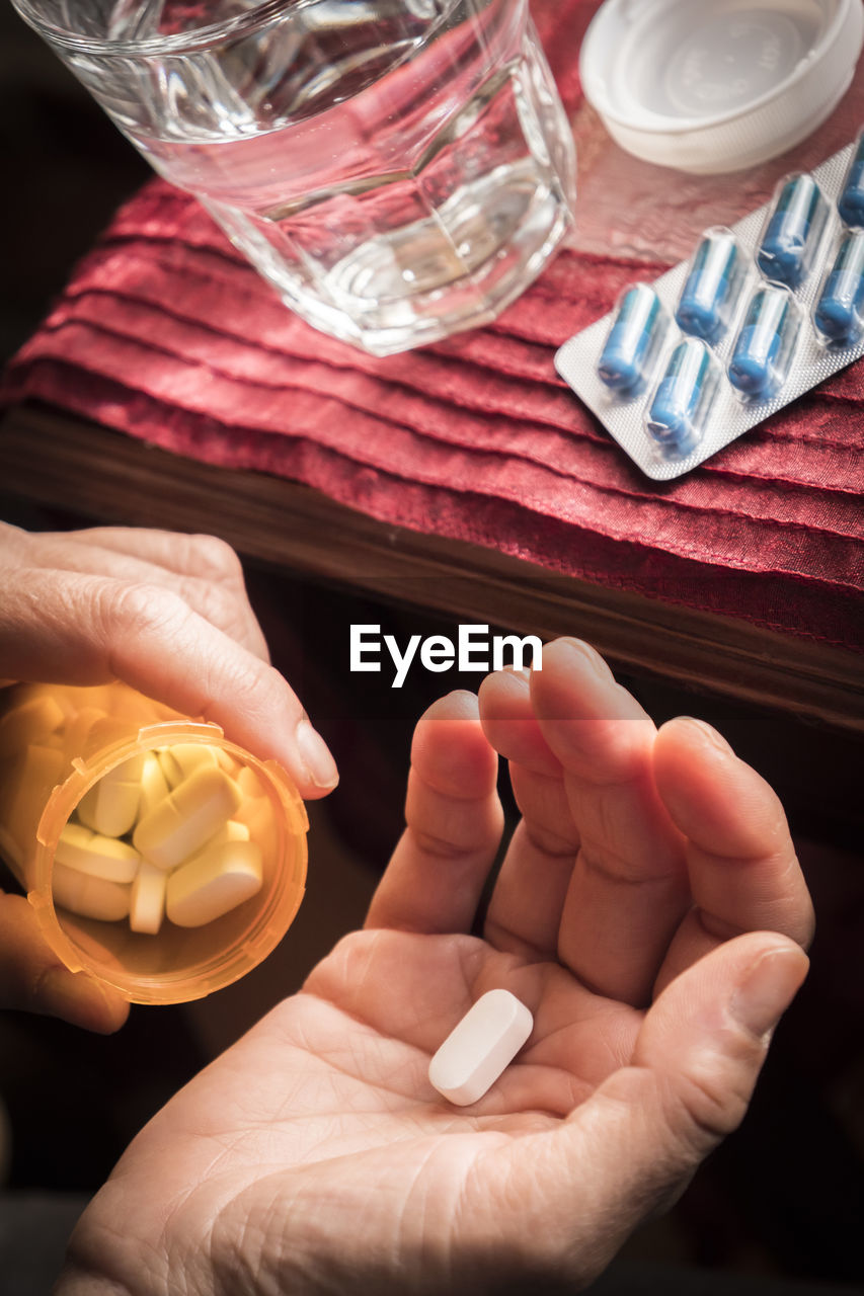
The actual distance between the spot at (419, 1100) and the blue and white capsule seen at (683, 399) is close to 12.0 cm.
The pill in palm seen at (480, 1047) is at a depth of 25.9 cm.
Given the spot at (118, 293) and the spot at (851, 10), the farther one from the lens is the spot at (118, 293).
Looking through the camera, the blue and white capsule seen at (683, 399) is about 28.5 cm away.
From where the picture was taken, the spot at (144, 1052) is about 28.1 cm away.
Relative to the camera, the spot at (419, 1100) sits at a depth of 26.3 cm.
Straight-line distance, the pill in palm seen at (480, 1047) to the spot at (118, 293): 18.7 cm.
